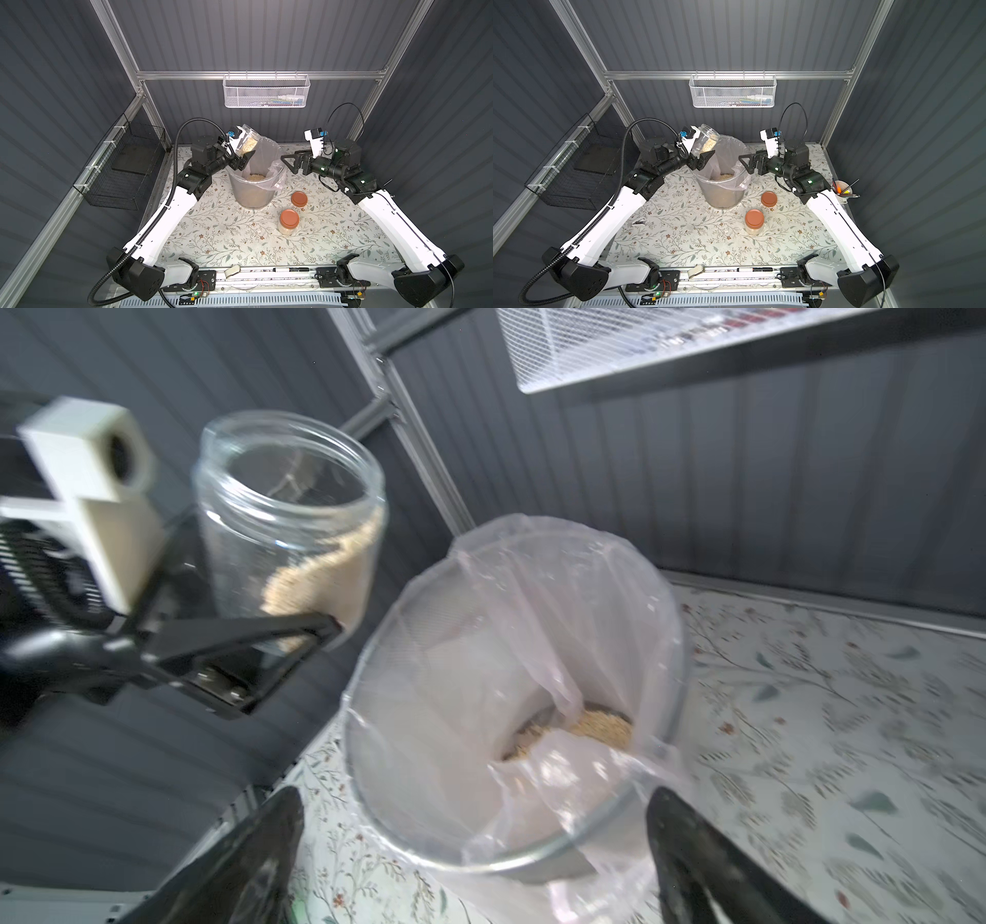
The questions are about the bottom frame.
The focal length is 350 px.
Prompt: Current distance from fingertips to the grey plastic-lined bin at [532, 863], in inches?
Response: 3.8 inches

